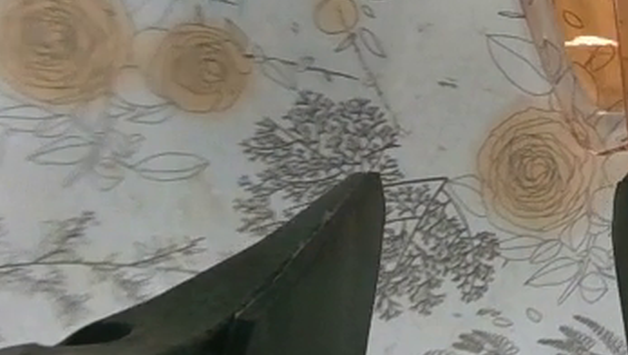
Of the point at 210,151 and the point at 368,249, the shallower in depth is the point at 368,249.
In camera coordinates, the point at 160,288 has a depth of 0.256 meters.
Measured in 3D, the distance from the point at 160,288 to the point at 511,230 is 0.107 meters.
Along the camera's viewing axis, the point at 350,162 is 0.242 meters out.
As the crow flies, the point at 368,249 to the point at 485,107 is 0.110 meters.
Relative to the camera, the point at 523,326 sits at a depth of 0.246 meters.
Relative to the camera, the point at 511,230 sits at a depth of 0.240 meters.
